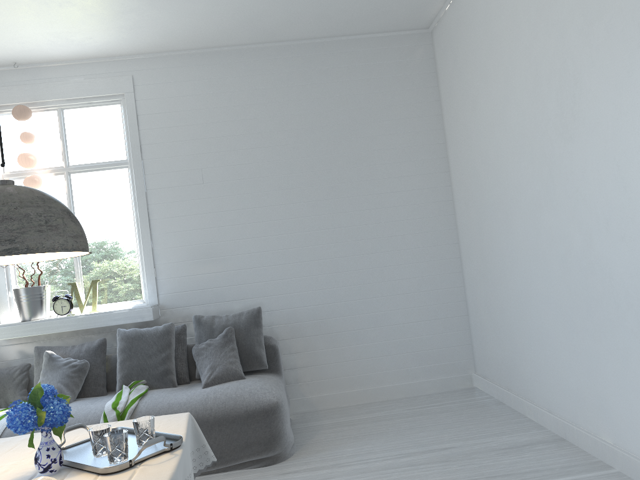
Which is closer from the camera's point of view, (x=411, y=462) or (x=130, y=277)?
(x=411, y=462)

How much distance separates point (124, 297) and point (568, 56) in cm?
434

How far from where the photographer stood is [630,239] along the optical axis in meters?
2.93

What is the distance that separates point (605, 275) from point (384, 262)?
2.60 meters

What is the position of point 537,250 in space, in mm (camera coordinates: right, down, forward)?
(1564, 2, 3990)

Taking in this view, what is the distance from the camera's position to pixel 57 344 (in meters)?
5.31

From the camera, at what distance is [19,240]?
204cm

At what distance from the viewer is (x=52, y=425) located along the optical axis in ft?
7.24

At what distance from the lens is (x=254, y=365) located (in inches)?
193

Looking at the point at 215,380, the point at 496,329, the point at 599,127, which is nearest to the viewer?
the point at 599,127

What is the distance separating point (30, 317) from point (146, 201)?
149 centimetres

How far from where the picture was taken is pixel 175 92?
5.49 metres

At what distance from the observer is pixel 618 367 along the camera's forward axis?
318cm

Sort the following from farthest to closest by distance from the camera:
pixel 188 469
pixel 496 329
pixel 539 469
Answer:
pixel 496 329, pixel 539 469, pixel 188 469

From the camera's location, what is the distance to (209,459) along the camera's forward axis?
2.93 m

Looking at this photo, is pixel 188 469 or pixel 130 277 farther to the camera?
pixel 130 277

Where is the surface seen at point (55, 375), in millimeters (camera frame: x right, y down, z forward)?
(-2204, 1048, 4613)

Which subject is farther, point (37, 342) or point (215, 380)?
point (37, 342)

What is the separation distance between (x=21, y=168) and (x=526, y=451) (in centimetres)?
510

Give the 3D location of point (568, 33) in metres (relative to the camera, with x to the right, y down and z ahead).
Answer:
(1.47, -1.28, 3.28)

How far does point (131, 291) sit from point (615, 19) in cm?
455

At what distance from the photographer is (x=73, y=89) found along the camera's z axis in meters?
5.40

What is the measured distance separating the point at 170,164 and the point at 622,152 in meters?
4.00
